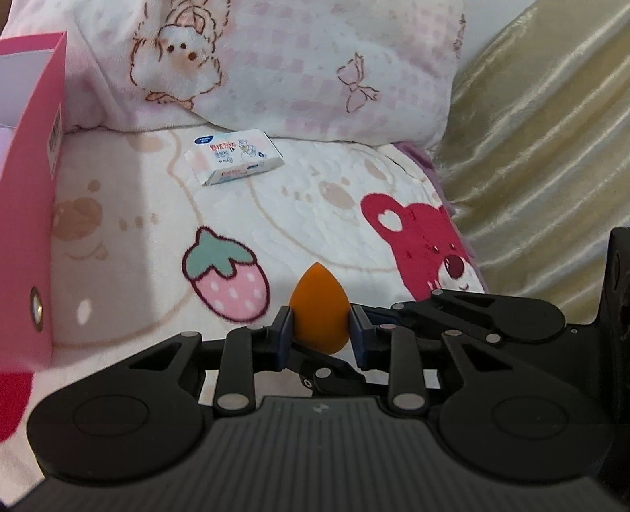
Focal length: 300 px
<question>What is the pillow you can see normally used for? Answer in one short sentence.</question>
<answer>It is normally used to rest your head on while lying down.</answer>
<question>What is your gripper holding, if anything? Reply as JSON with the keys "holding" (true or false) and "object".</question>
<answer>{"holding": true, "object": "orange teardrop-shaped object"}</answer>
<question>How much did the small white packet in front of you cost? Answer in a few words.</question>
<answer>I can't tell its price.</answer>
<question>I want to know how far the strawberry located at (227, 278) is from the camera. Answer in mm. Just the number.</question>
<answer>227</answer>
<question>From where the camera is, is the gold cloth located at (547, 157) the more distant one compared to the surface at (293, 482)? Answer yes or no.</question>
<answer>Yes.</answer>
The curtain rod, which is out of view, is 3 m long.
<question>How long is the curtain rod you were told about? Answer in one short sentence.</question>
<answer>The curtain rod is 3 m long.</answer>
